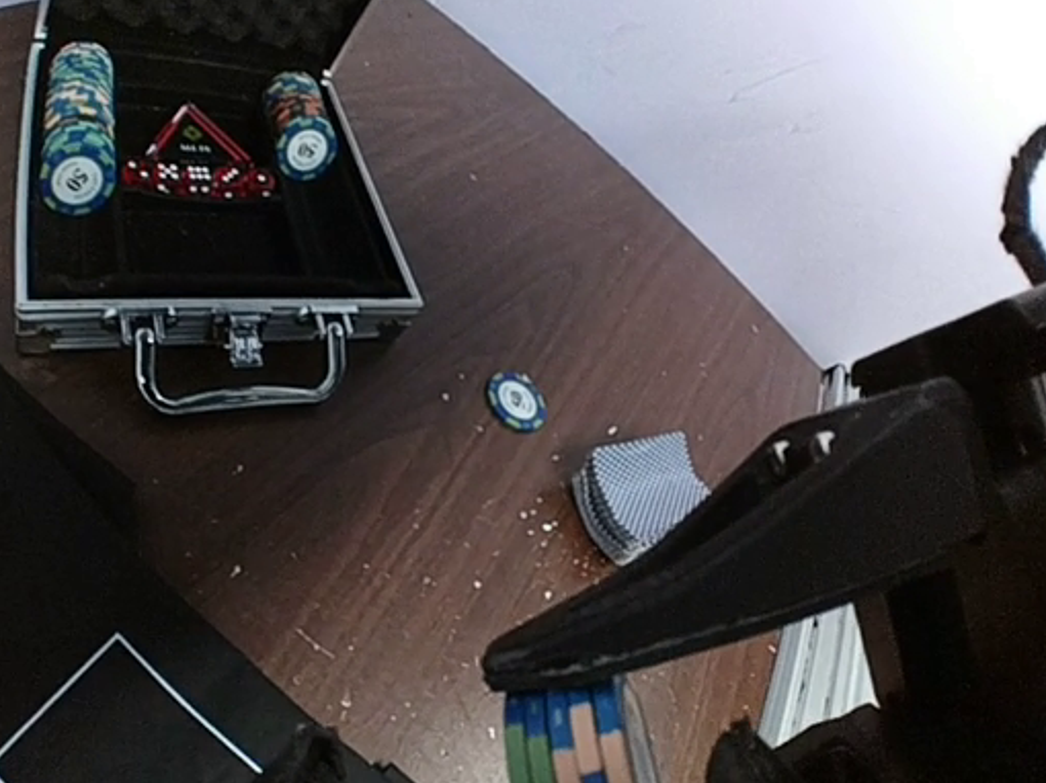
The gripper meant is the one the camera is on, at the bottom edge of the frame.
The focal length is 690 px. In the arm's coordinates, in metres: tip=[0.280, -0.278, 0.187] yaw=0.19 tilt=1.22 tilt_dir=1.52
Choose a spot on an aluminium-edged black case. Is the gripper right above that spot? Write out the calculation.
Aluminium-edged black case: at (195, 318)
Where the gripper would land: (529, 766)
Gap right in the picture ≈ -0.085 m
Gap up in the picture ≈ 0.195 m
Picture right, in the arm's axes = (cos(yaw), sin(yaw)) = (cos(0.19), sin(0.19)) = (0.982, 0.189)
Picture up, in the arm's axes = (-sin(yaw), cos(yaw)) = (-0.189, 0.982)
Move = gap right × picture right + gap up × picture up = -0.085 × (0.982, 0.189) + 0.195 × (-0.189, 0.982) = (-0.120, 0.175) m
New position = tip + move = (0.280, -0.278) + (-0.120, 0.175) = (0.160, -0.103) m
Distance to move = √((-0.120)² + 0.175²) = 0.212 m
Lined up (within 0.02 m)? 0.212 ≥ 0.02, so no
